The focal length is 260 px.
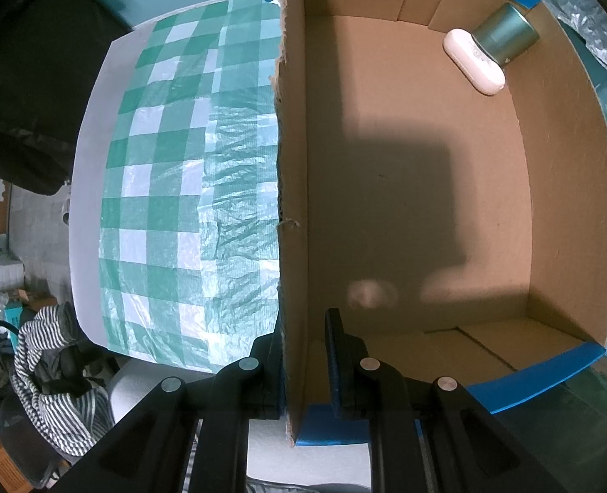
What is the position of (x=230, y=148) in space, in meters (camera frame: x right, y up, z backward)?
(-0.056, 0.075, -0.179)

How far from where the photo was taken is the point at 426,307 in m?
0.176

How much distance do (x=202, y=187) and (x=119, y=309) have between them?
0.144m

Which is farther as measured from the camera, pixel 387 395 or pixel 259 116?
pixel 259 116

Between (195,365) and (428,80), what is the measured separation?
0.319 metres

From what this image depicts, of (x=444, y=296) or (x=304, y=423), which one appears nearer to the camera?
(x=304, y=423)

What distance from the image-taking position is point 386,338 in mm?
173

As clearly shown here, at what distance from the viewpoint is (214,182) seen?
0.181m

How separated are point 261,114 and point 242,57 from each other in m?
0.069

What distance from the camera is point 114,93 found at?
0.593 ft

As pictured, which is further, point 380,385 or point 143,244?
point 143,244

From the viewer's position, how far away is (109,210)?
7.35 inches

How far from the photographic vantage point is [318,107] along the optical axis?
0.172 metres

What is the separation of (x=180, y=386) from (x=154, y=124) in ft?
0.705

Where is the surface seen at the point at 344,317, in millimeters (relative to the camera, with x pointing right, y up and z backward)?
(30, -52, -179)

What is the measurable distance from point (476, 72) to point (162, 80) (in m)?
0.287

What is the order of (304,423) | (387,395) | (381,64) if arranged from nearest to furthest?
(387,395), (304,423), (381,64)

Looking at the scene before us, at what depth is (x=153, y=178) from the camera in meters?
0.183

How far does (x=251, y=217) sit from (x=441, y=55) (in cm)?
23.2

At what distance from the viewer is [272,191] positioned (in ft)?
0.587

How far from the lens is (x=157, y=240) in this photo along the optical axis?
186 millimetres

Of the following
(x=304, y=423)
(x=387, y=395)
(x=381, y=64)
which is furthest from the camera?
(x=381, y=64)

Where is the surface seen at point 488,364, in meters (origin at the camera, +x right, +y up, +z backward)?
(0.112, -0.071, -0.111)
